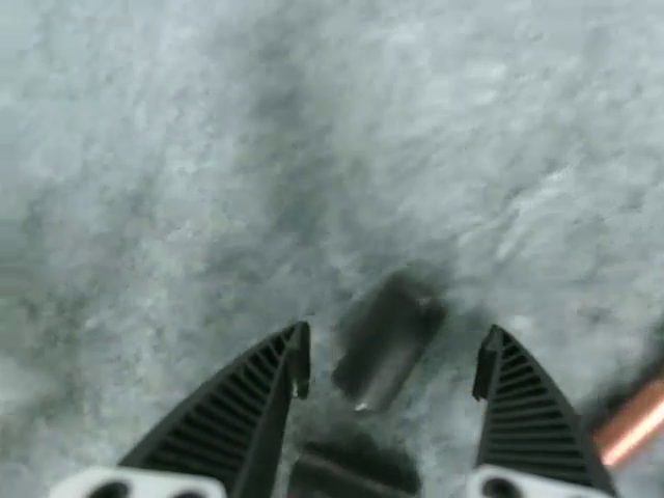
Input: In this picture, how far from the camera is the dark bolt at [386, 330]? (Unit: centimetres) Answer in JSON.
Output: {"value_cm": 12.1}
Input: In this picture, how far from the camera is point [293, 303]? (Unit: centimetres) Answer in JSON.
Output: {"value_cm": 14.8}
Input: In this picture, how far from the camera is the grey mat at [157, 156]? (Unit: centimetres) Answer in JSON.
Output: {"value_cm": 17.6}
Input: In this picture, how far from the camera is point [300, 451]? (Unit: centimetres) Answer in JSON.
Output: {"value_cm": 14.1}
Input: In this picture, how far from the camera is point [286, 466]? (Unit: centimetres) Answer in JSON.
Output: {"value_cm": 14.2}
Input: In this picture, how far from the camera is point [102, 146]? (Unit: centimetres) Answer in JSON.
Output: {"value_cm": 18.7}
